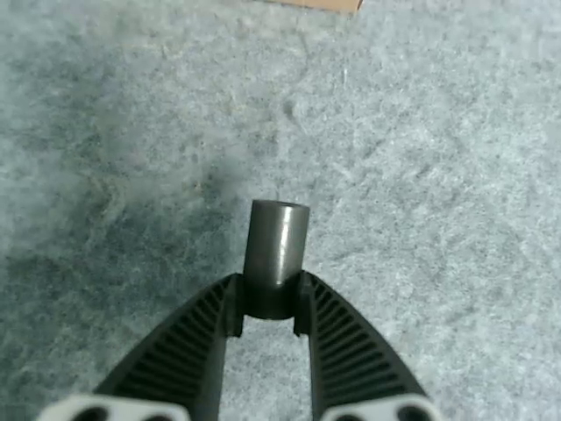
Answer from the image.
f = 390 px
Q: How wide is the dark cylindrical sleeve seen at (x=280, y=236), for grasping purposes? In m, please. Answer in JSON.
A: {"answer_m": 0.018}
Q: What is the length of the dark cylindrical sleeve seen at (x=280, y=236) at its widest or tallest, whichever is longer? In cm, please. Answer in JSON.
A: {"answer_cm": 3.7}
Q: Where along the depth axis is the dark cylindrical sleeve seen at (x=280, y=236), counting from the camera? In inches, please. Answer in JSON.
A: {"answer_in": 4.8}
